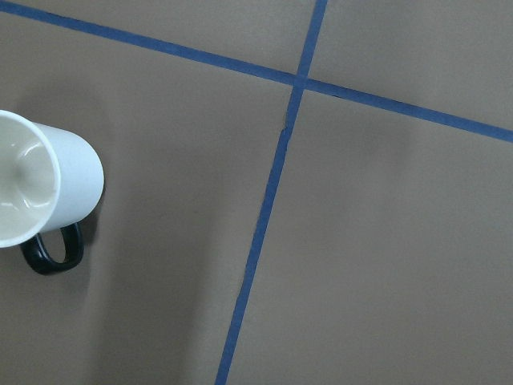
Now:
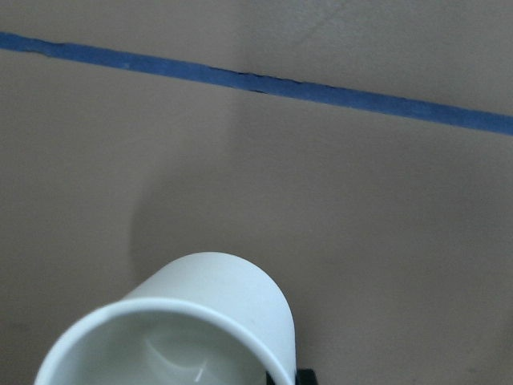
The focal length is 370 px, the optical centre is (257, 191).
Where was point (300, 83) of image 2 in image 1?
[98, 25]
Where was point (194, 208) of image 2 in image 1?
[29, 98]
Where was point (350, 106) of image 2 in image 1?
[126, 42]
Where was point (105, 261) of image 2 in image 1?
out of view
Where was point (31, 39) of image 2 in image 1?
out of view
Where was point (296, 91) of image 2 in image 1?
[95, 30]
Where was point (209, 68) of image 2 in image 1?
[44, 12]
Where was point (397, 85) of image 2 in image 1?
[154, 31]
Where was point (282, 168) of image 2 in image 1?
[84, 76]
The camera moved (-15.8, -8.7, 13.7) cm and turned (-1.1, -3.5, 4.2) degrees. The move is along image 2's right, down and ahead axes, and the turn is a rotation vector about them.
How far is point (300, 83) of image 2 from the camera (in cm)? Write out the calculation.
Match in image 1: (98, 25)
Lens distortion: small
Corrected for the turn = (98, 25) rotated by (1.1, 3.5, -4.2) degrees = (111, 32)
Shift in x = 111 - 300 = -189 px
Pixels from centre = 111 - 257 = -146 px
Depth = (focal length * move right - pixels from centre * move ahead) / shift = (370 * (-15.8) - (-146) * 13.7) / (-189) = (-5846 - (-2000.2)) / (-189) = -3845.8 / (-189) = 20.3 cm
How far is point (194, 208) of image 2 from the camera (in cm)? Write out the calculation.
Match in image 1: (29, 98)
Lens distortion: small
Corrected for the turn = (29, 98) rotated by (1.1, 3.5, -4.2) degrees = (52, 109)
Shift in x = 52 - 194 = -142 px
Pixels from centre = 52 - 257 = -205 px
Depth = (focal length * move right - pixels from centre * move ahead) / shift = (370 * (-15.8) - (-205) * 13.7) / (-142) = (-5846 - (-2808.5)) / (-142) = -3037.5 / (-142) = 21.4 cm
